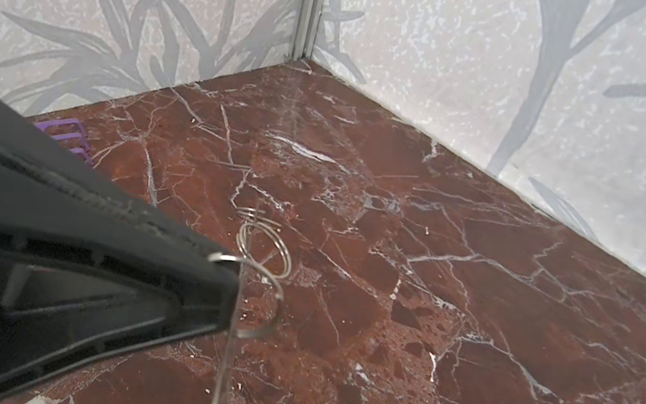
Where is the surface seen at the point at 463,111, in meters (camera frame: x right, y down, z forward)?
(0.182, -0.118, 0.723)

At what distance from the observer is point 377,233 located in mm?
533

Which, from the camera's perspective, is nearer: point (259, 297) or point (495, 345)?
point (259, 297)

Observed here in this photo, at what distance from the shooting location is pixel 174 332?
9.8 centimetres

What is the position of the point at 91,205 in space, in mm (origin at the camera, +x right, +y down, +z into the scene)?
(-46, 1, 83)

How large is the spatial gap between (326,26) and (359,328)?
0.59 m

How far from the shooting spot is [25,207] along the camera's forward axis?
72 millimetres

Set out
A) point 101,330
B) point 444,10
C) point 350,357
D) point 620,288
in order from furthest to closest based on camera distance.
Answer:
point 444,10 > point 620,288 > point 350,357 > point 101,330

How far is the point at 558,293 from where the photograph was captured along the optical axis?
0.53 metres

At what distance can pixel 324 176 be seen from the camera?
23.30 inches

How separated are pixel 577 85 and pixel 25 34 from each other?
686mm

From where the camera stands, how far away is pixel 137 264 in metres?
0.09

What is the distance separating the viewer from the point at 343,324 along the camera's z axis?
1.402 ft

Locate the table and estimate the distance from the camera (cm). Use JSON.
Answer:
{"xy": [542, 364], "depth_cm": 45.7}

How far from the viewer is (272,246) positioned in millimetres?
477

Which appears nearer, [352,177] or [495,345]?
[495,345]

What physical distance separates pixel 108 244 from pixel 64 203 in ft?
0.04

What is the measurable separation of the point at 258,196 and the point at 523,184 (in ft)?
1.17
